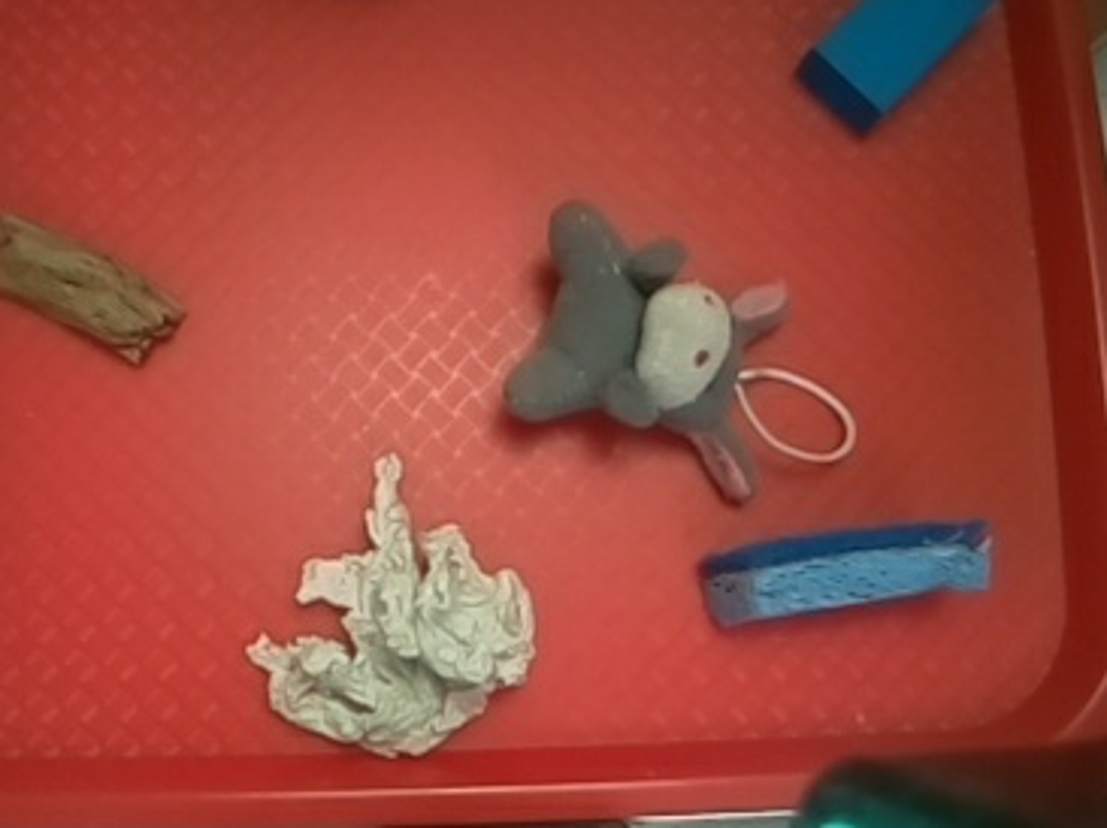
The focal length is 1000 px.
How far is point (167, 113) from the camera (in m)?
0.289
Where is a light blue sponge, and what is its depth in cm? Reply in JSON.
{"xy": [842, 572], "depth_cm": 26.7}
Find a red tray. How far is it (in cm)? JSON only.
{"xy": [421, 793], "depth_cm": 26.4}
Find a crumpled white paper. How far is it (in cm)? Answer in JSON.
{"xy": [394, 630], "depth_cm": 26.7}
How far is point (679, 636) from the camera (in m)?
0.283
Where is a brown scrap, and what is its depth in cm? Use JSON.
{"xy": [80, 285], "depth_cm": 27.6}
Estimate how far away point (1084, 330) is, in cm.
28.6
